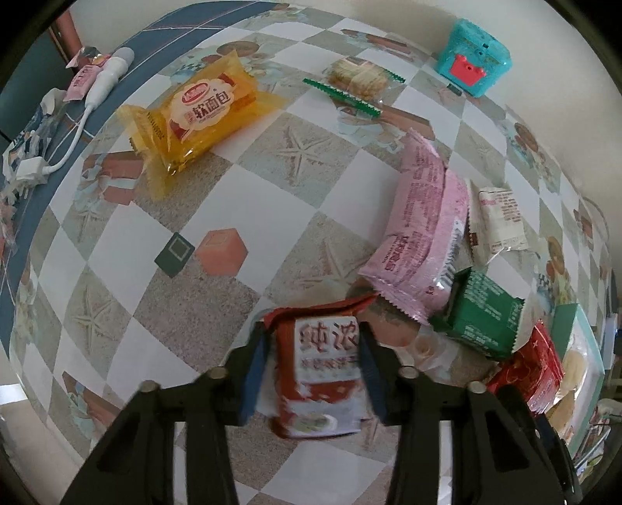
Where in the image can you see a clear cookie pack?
(357,77)

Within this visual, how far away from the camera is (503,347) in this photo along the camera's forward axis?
113 mm

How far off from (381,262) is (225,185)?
10.6 centimetres

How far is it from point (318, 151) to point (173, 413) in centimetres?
16.6

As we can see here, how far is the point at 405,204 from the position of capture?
0.120m

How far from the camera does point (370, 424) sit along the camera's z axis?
122mm

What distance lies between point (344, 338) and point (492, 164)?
221 millimetres

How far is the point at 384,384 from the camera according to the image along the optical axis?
0.072 meters

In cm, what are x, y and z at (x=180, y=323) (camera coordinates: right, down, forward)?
(-7.6, 3.3, 12.4)

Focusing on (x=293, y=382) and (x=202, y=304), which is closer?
(x=293, y=382)

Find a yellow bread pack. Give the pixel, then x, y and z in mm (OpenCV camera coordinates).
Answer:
(198, 112), at (-66, -91, 108)

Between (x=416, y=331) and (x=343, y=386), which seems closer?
(x=343, y=386)

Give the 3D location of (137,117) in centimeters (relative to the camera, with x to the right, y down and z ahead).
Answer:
(-10.9, -9.4, 9.9)

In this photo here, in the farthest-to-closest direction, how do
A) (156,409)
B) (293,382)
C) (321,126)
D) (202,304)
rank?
1. (321,126)
2. (202,304)
3. (293,382)
4. (156,409)

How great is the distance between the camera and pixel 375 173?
0.151 m

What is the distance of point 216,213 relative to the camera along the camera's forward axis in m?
0.137

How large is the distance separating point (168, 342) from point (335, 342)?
0.099 meters

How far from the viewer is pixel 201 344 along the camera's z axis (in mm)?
123

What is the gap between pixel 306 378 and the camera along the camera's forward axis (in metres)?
0.102
